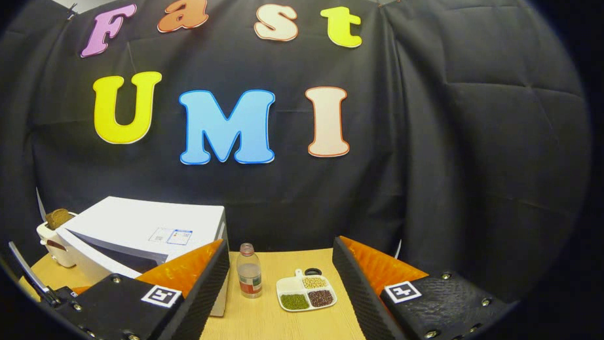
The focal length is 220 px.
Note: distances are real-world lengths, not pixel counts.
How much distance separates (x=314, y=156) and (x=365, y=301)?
0.71m

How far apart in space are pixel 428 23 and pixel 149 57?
4.021 feet

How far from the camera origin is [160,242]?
0.34 metres

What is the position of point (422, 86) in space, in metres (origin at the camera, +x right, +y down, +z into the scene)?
(0.522, -0.380, 0.710)

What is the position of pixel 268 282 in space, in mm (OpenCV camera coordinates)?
(-89, 384, 541)

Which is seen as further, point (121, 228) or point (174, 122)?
point (174, 122)

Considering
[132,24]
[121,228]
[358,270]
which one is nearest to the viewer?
[358,270]

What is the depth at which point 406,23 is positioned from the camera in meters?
0.67

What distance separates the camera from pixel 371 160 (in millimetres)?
827

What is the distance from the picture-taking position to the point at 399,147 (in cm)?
80.8

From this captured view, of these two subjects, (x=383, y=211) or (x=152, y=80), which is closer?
(x=152, y=80)

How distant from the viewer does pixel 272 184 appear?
0.76m

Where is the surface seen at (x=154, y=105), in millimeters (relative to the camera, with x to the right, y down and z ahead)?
(-534, -259, 589)

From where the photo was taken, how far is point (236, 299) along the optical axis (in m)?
0.45

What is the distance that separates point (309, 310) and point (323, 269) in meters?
0.19

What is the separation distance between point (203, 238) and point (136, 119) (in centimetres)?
57.7

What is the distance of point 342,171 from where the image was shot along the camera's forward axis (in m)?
0.81

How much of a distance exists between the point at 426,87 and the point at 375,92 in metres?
0.23

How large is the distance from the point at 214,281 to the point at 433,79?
3.133ft

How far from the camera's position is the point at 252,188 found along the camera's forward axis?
0.74 meters

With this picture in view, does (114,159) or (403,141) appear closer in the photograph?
(114,159)

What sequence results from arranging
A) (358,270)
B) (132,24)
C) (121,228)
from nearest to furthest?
(358,270) < (121,228) < (132,24)

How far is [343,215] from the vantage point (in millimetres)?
842
